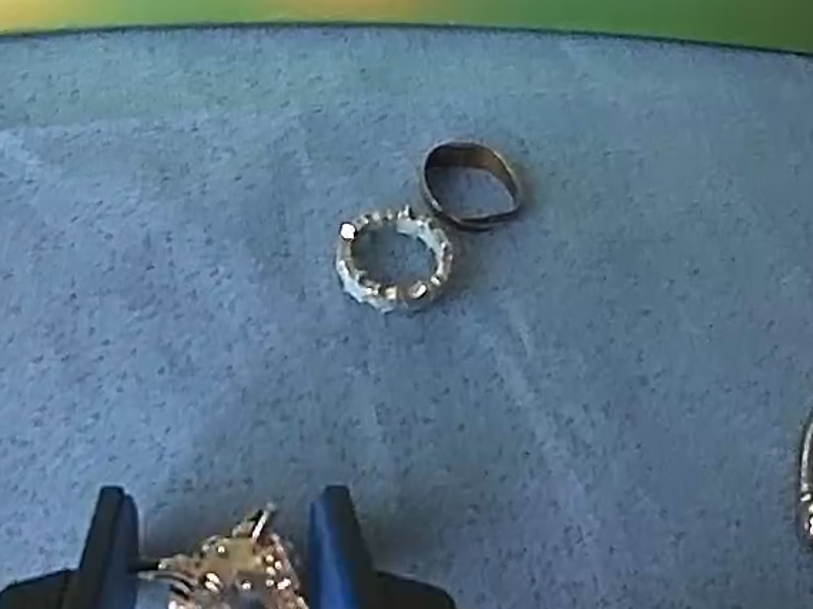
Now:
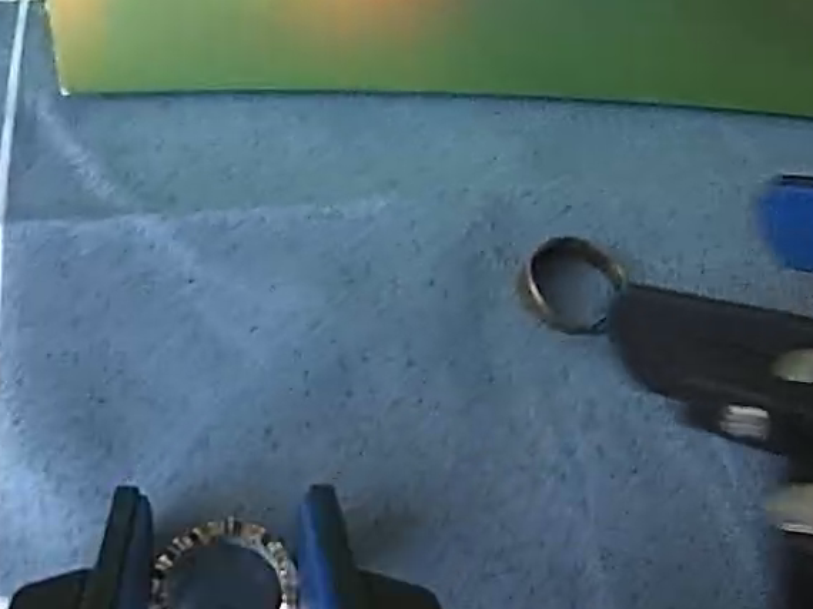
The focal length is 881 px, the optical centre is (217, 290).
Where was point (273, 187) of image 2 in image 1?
[113, 105]
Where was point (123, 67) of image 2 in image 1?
out of view
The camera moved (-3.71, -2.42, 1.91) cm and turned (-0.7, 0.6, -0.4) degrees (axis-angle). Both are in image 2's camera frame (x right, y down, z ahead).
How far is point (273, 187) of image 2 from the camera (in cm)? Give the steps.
In image 1: (113, 105)
Lens distortion: small
Corrected for the turn = (113, 105) rotated by (0.7, -0.6, 0.4) degrees = (105, 93)
Shift in x = 105 - 273 = -168 px
Pixels from centre = 105 - 217 = -112 px
Depth = (focal length * move right - pixels from centre * move ahead) / shift = (881 * (-3.71) - (-112) * 1.91) / (-168) = (-3268.51 - (-213.92)) / (-168) = -3054.59 / (-168) = 18.2 cm
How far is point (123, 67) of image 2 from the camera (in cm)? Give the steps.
In image 1: out of view, so can't triangulate
Estimated depth ~ 18.8 cm
